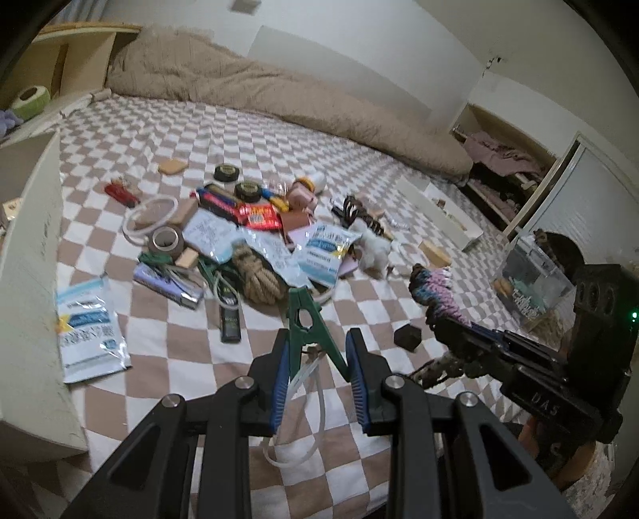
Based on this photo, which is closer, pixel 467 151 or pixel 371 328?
pixel 371 328

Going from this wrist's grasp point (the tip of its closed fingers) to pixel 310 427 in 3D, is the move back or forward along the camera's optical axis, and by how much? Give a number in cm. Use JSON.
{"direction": "forward", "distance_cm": 5.0}

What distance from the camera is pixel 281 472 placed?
14.4 centimetres

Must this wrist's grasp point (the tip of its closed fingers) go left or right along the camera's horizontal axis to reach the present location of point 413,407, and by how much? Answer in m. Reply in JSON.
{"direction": "right", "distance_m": 0.031}

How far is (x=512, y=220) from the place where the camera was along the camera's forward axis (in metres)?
1.032

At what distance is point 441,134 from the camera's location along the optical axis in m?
1.213

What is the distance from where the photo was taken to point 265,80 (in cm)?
74.7

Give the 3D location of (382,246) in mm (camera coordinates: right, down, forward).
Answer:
(98, -41, 360)

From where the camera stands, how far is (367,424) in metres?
0.065

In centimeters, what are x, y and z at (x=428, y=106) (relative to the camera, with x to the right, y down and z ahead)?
(72.3, -109.4, 120.2)

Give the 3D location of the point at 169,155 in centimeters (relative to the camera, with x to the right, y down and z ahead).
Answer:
(-30.2, -24.4, 39.5)

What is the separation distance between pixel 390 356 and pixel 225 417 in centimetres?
24.9

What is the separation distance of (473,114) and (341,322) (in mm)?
1889

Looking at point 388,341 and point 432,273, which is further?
point 388,341

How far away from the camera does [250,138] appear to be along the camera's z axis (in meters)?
0.575

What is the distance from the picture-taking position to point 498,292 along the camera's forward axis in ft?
1.936

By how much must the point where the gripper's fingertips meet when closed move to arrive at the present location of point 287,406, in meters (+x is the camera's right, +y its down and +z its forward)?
(-0.025, 0.077, 0.056)

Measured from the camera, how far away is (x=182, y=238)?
243 millimetres

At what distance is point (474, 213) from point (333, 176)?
3.131 feet

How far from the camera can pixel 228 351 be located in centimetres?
20.3

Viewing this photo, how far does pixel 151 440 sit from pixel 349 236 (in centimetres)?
31.0

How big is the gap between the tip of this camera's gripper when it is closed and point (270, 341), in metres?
0.113

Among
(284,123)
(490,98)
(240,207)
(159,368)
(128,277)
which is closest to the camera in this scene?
(159,368)

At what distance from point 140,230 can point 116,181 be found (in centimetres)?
15.2

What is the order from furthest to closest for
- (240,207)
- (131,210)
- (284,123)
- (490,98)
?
(490,98)
(284,123)
(240,207)
(131,210)

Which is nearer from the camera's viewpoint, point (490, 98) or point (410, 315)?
point (410, 315)

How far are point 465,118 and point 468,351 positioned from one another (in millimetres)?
1874
